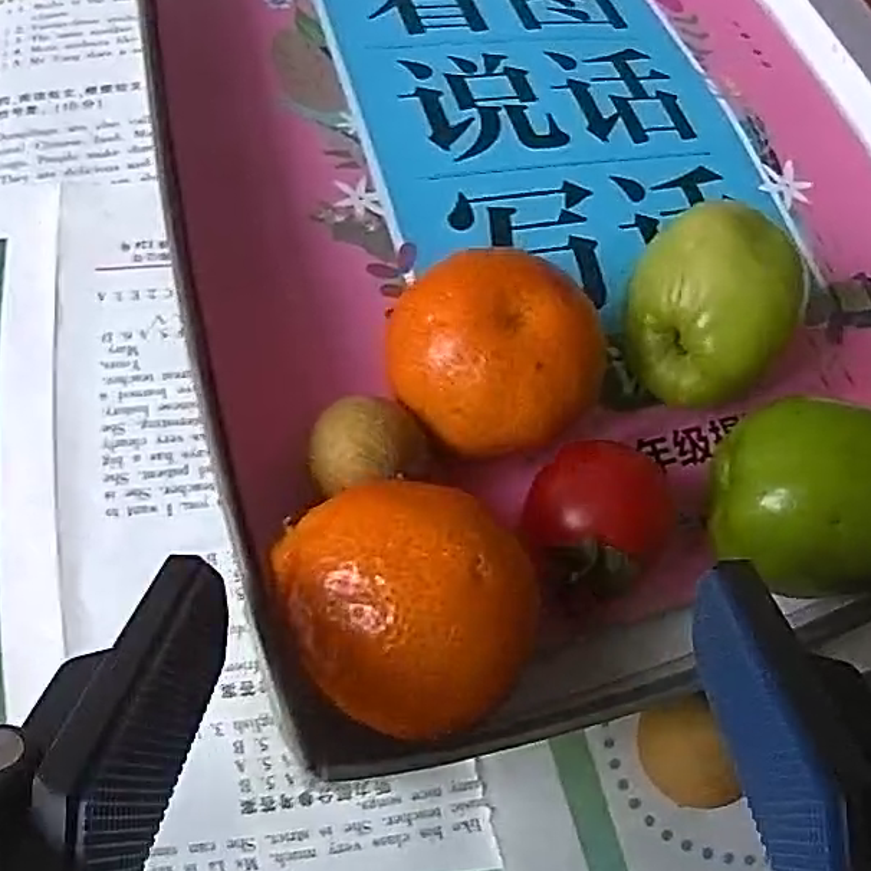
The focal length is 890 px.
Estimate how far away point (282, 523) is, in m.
0.165
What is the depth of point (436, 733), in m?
0.125
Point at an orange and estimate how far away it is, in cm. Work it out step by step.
Position in the image: (410, 601)
Edges: (368, 482), (460, 728)
Span in the image = sqrt((460 - 368)^2 + (728 - 482)^2) = 263 px
Physical span: about 4.0 cm
Depth = focal length * physical span / span in the image = 890 * 4.0 / 263 = 13.5 cm
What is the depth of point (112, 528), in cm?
16.7
